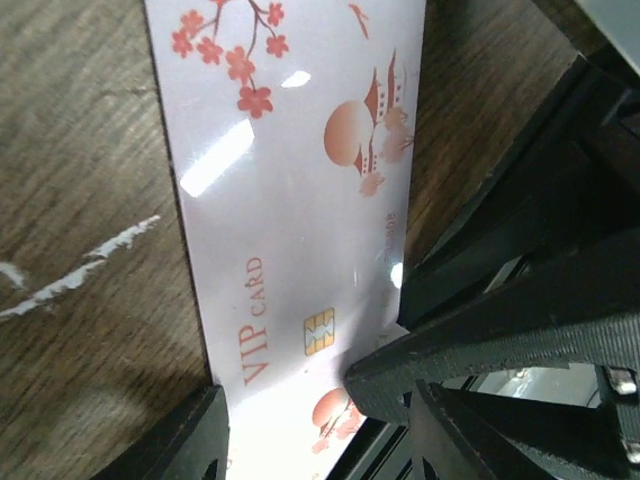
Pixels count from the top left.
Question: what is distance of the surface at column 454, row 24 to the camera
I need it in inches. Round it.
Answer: 4 inches

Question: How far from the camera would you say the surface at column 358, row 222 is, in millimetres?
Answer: 104 millimetres

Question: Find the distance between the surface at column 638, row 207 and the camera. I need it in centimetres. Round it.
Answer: 9 centimetres

